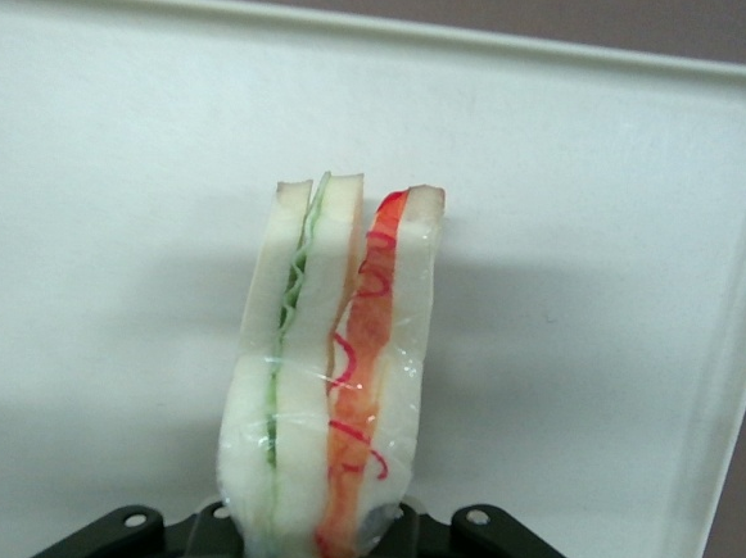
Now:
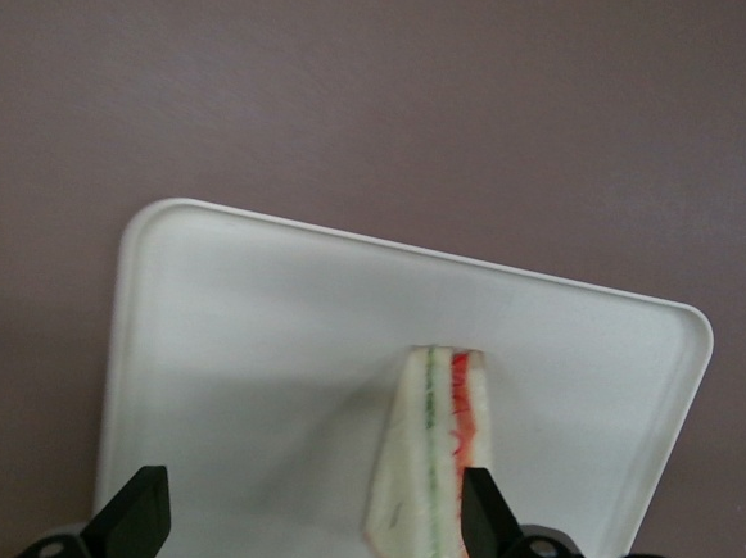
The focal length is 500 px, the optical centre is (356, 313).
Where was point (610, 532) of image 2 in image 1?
[687, 470]
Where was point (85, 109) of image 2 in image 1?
out of view
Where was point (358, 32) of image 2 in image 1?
out of view
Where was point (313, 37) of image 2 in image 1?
out of view
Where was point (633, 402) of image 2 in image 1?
[698, 256]
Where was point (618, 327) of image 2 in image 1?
[657, 132]
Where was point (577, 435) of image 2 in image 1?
[614, 321]
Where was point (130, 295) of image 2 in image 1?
out of view
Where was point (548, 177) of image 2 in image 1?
out of view
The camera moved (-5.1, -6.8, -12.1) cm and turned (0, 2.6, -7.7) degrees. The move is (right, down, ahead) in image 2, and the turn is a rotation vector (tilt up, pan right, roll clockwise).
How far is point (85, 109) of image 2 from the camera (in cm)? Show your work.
Match in image 1: out of view, so can't triangulate
Depth ~ 26.3 cm
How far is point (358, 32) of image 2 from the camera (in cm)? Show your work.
Match in image 1: out of view, so can't triangulate
Depth ~ 26.8 cm
